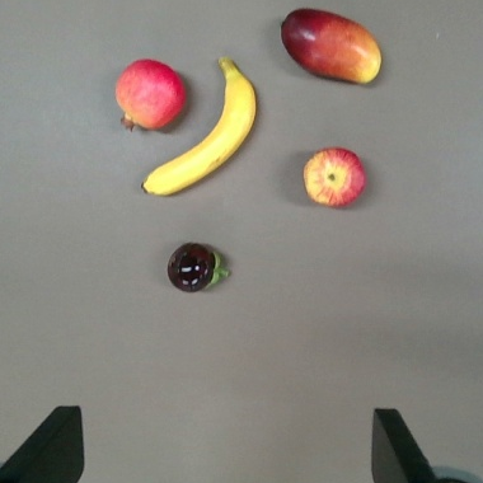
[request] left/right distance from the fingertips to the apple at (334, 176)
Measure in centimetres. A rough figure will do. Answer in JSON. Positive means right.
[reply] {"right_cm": 10}
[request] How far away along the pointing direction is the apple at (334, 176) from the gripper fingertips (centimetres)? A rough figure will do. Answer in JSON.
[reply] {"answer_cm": 40}
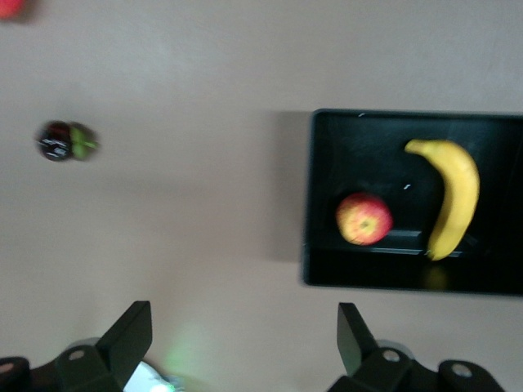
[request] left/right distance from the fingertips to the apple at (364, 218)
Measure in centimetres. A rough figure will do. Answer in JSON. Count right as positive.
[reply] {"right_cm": 15}
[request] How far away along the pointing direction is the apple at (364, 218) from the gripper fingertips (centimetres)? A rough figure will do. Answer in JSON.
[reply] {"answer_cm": 28}
